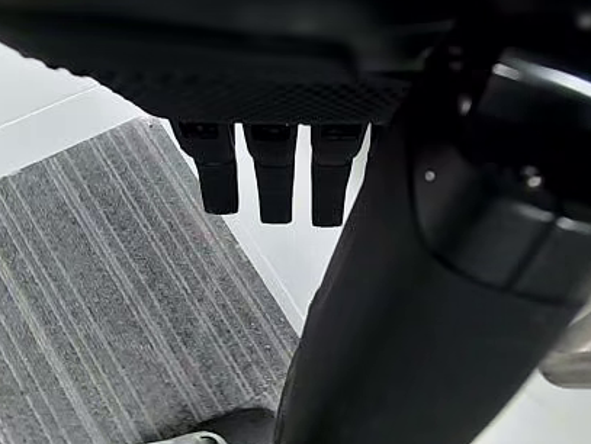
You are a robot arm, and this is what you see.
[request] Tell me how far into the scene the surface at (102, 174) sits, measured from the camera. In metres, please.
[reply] 0.618 metres.
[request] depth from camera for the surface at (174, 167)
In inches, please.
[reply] 25.0 inches.
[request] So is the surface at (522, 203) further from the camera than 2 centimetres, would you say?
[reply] Yes.
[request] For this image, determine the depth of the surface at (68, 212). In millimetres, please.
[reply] 595 millimetres.
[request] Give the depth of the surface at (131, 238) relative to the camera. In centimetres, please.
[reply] 59.2 centimetres.
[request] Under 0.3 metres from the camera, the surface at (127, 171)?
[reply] No.
